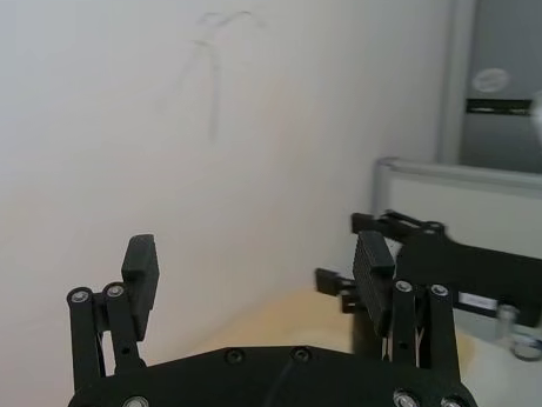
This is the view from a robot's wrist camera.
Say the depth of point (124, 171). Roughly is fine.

47 centimeters

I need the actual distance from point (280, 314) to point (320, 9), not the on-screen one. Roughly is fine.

45 centimeters

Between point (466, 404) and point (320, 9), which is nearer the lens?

Point (466, 404)

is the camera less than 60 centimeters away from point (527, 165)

No

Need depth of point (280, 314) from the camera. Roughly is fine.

70 centimeters

